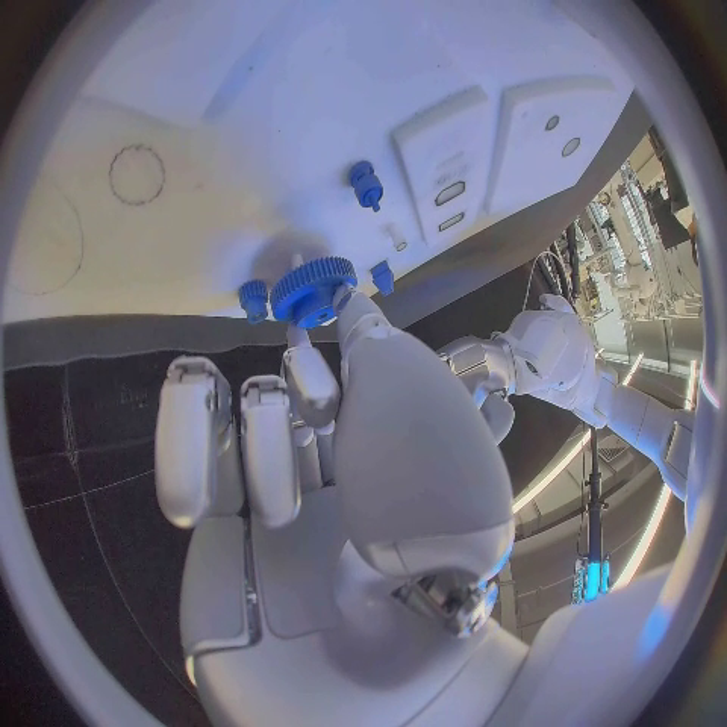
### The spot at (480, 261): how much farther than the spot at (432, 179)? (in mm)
214 mm.

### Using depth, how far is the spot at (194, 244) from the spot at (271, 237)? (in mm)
45 mm.

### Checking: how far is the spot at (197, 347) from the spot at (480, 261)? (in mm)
438 mm.

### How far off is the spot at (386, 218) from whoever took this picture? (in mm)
135 mm.

